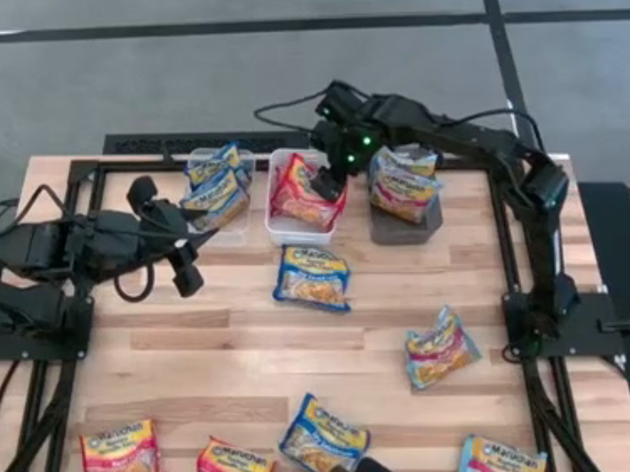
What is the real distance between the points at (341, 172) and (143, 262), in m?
0.417
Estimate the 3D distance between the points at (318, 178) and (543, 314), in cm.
45.1
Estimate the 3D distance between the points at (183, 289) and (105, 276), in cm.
11.2
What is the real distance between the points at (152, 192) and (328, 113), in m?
0.333
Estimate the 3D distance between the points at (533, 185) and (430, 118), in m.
0.179
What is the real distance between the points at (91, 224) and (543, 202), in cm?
59.1
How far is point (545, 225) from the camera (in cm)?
75.6
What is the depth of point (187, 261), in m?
0.772
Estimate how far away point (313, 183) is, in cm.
95.5
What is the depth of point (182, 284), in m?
0.767
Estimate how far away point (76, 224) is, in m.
0.706
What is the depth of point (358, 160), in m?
0.951
